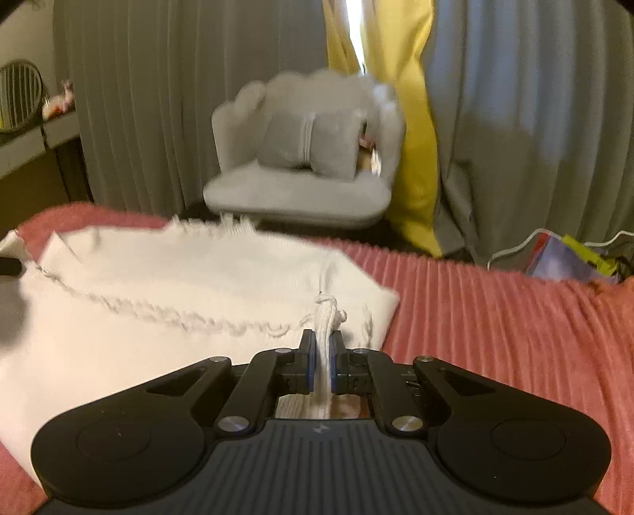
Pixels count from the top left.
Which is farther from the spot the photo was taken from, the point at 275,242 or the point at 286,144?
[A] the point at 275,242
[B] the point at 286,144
[B]

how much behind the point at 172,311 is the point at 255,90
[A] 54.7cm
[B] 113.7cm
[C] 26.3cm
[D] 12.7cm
[A]

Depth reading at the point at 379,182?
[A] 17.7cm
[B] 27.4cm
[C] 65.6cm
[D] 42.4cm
[C]

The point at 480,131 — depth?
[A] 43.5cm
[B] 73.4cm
[B]

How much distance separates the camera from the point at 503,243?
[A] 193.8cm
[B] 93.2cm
[B]

